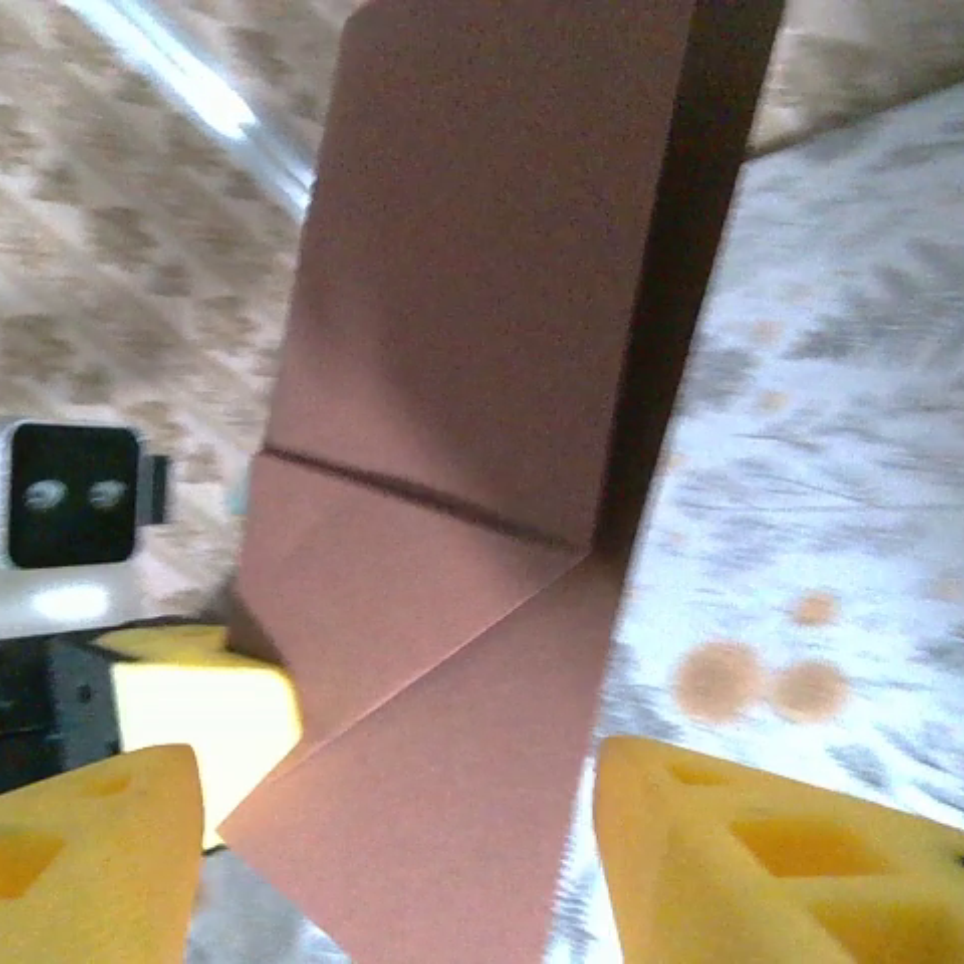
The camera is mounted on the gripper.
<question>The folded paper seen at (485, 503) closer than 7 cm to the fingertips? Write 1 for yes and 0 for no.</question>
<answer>1</answer>
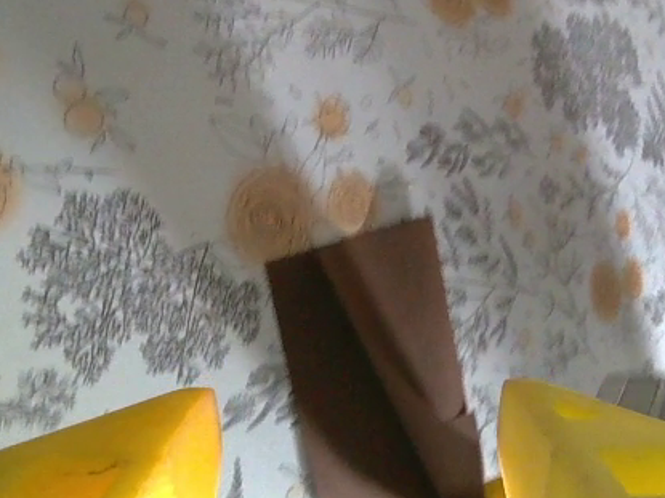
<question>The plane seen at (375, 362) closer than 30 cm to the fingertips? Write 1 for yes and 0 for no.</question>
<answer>1</answer>
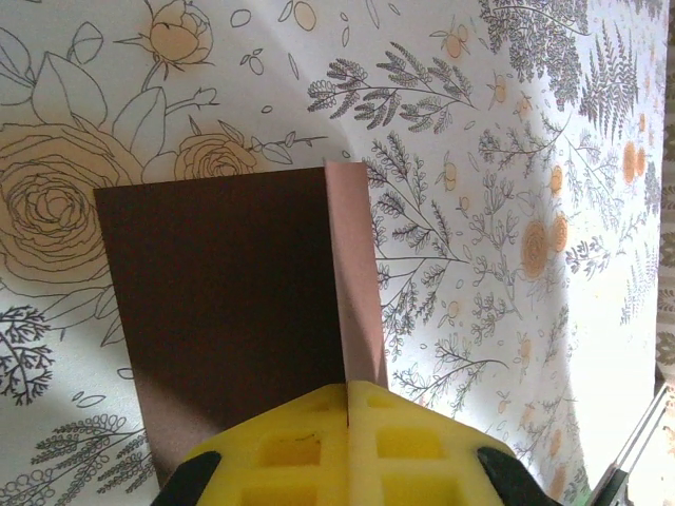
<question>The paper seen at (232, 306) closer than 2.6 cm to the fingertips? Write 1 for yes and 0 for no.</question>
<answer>0</answer>
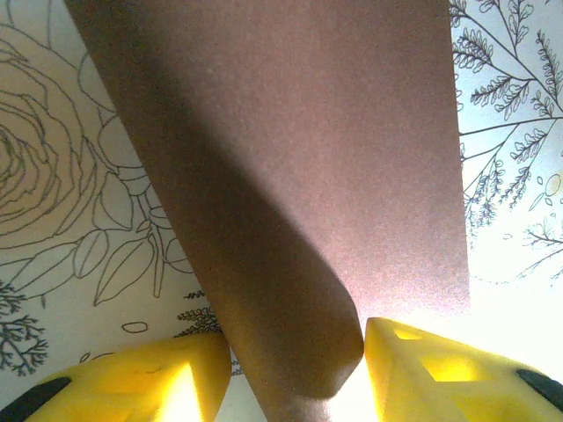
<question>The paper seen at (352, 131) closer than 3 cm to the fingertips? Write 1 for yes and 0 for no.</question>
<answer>0</answer>
